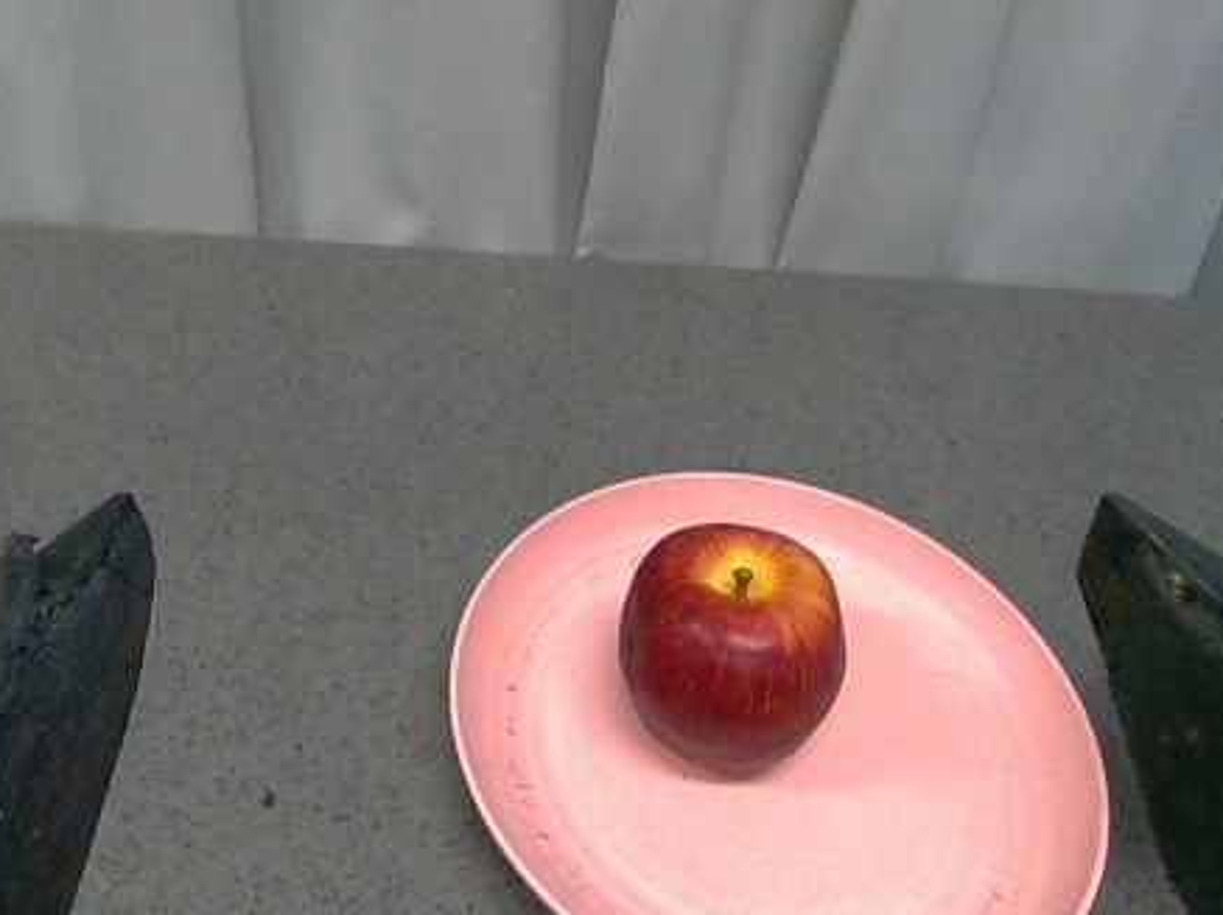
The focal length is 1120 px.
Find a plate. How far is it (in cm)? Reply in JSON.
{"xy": [930, 840], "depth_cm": 37.4}
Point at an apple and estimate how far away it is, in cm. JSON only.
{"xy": [731, 644], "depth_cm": 35.3}
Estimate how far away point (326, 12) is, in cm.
63.1
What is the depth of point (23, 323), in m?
0.615
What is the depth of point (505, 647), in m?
0.423
